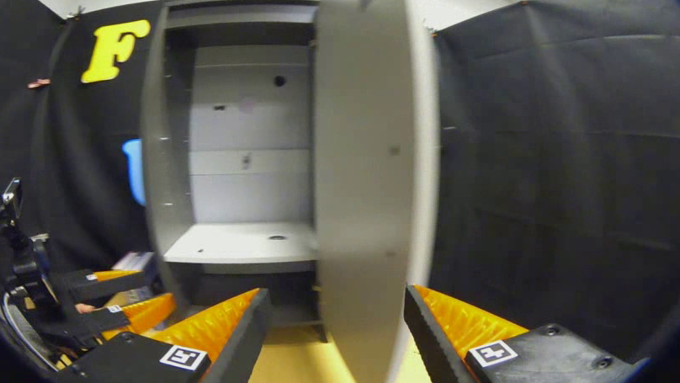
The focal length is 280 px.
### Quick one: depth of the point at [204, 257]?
About 498 millimeters.

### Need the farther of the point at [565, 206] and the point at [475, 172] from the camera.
I'd go with the point at [475, 172].

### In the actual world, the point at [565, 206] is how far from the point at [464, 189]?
~471 millimeters

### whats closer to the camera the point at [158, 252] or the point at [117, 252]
The point at [158, 252] sits closer.

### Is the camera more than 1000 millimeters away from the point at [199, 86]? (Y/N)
N

